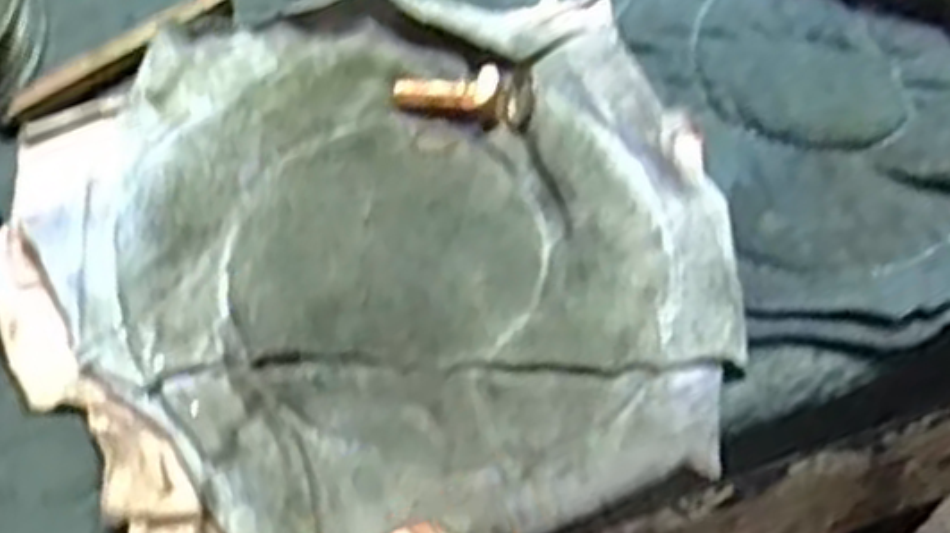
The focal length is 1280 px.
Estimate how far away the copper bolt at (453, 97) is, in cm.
31.9
